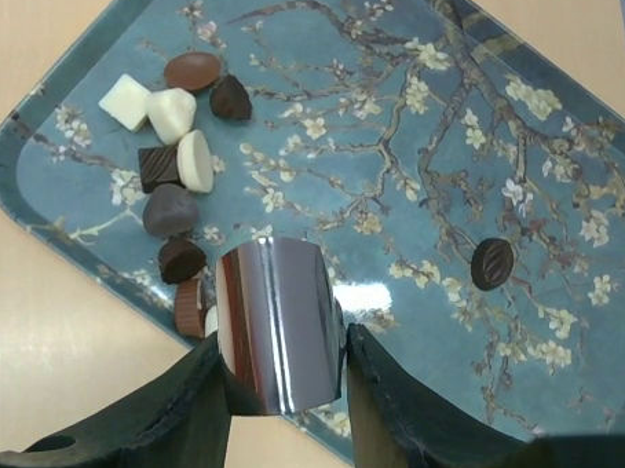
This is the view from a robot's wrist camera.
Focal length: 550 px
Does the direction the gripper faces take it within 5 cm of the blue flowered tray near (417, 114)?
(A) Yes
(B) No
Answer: (B) No
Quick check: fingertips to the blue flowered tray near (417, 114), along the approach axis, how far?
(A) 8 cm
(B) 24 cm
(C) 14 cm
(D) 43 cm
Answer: (B) 24 cm
